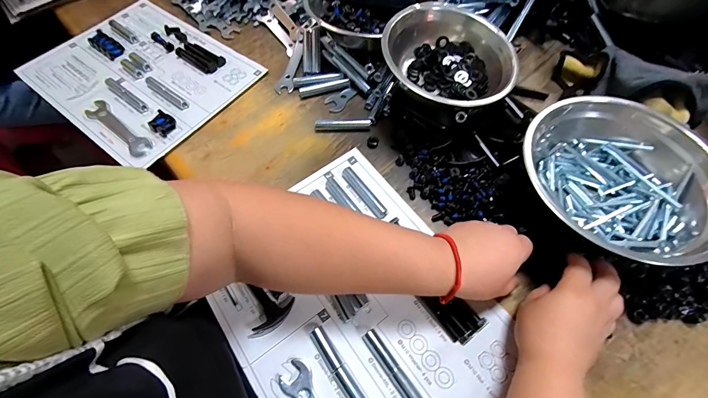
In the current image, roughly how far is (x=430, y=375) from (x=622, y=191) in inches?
12.38

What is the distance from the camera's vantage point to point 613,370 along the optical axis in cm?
36.0

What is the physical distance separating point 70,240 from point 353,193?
336 millimetres

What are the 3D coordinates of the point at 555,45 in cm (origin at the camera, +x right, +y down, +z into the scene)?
(37.7, -28.6, 61.2)

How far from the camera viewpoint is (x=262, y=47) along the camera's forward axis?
2.035 ft

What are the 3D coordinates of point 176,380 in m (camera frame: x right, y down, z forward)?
(-0.103, 0.105, 0.189)

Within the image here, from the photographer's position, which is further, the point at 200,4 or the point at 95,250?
the point at 200,4

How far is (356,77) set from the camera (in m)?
0.558

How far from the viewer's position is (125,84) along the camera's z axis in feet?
1.898

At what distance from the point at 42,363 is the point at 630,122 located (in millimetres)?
567

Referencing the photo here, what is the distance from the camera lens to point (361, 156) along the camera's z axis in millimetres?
498

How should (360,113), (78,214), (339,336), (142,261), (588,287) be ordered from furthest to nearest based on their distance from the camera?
(360,113)
(339,336)
(588,287)
(142,261)
(78,214)

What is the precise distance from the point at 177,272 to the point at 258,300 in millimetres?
192

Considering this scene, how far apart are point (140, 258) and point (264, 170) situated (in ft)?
0.982

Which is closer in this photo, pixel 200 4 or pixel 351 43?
pixel 351 43

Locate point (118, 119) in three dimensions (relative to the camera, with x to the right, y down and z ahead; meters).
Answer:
(-0.391, -0.132, 0.542)

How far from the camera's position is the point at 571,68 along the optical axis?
1.773ft

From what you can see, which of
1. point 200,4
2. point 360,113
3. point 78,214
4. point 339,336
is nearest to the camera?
point 78,214

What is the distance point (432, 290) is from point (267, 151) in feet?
1.075

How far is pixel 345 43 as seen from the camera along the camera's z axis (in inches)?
21.98

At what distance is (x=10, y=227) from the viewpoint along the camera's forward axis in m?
0.150

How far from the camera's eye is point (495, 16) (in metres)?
0.606

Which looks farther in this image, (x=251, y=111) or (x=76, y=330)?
(x=251, y=111)
